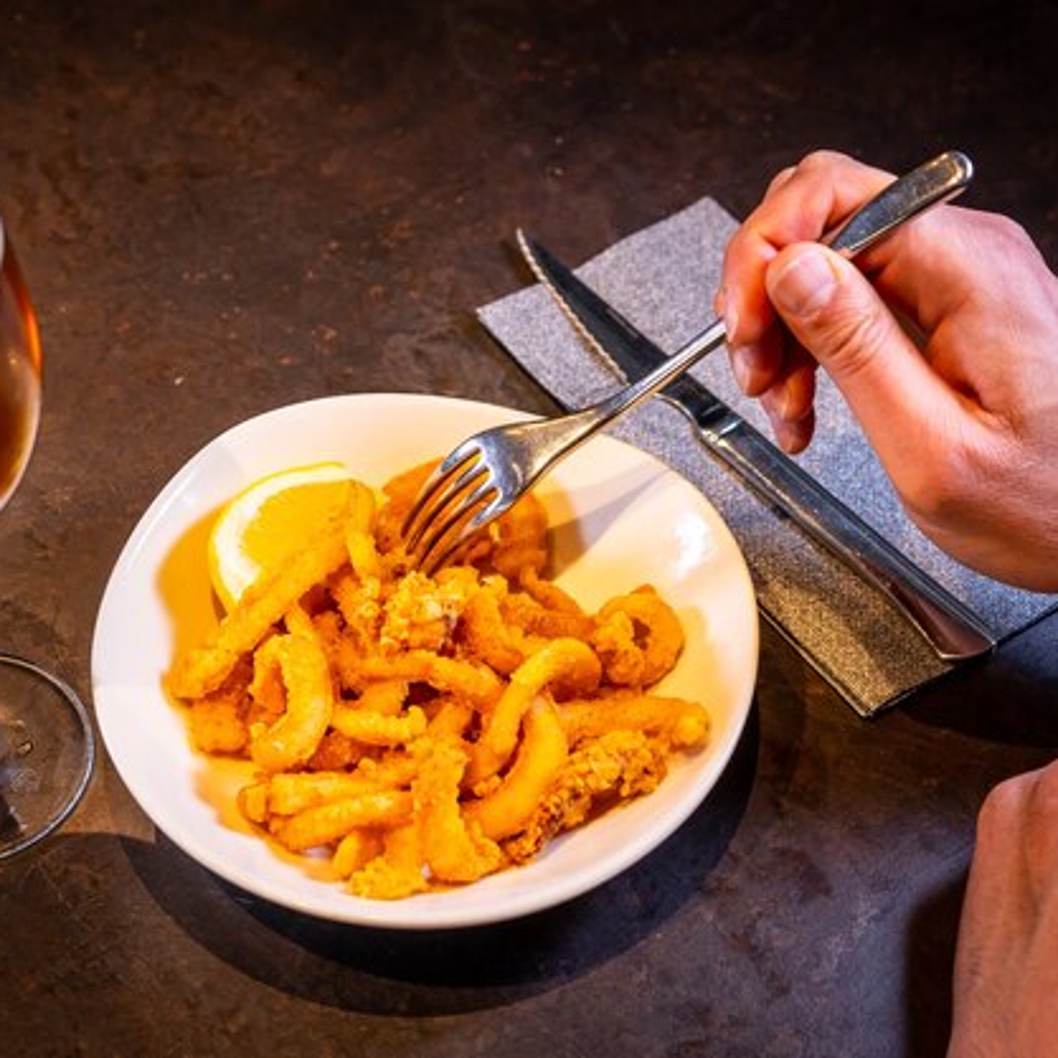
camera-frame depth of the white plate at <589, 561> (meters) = 0.71
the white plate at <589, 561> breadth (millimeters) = 184
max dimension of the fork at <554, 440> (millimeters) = 188
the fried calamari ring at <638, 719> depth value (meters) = 0.64
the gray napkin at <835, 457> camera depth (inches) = 30
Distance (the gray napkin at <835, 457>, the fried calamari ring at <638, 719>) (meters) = 0.16
